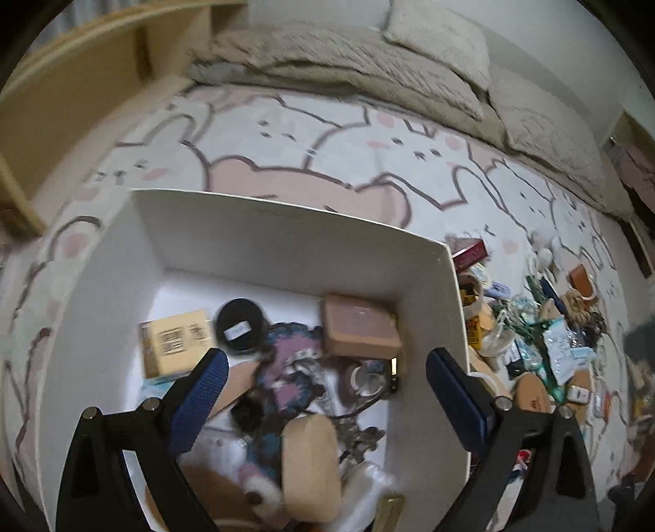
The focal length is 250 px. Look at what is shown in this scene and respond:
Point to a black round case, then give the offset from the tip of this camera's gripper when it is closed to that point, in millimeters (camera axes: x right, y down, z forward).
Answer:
[240, 325], offset (-74, 4, 80)

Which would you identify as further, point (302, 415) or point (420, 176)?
point (420, 176)

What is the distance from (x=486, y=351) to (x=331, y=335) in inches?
7.29

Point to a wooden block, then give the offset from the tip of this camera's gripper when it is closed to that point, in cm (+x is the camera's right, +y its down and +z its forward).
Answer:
(360,327), offset (3.1, 0.5, 8.0)

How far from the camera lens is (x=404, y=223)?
0.338 meters

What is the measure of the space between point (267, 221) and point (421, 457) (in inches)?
8.23

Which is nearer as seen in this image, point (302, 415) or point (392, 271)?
point (302, 415)

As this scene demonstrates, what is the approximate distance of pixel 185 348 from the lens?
18.2cm

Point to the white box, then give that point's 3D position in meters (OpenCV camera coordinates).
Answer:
(286, 253), at (-0.032, -0.022, 0.207)

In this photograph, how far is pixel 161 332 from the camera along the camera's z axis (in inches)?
7.24

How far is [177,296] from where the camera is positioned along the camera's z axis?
23.0cm

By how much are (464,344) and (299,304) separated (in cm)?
16.4

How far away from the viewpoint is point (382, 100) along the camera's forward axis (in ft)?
1.717

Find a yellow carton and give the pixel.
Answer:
(173, 342)

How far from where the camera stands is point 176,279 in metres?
0.238

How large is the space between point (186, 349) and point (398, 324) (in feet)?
0.651

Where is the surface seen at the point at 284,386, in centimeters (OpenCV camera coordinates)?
(-3.2, 8.4, 18.5)

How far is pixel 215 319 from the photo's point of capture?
0.210m

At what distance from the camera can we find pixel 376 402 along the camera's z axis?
21.6 centimetres

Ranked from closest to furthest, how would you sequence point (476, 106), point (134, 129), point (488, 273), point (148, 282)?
1. point (148, 282)
2. point (488, 273)
3. point (134, 129)
4. point (476, 106)

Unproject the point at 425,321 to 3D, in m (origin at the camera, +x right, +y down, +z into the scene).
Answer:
(0.082, 0.033, 0.192)
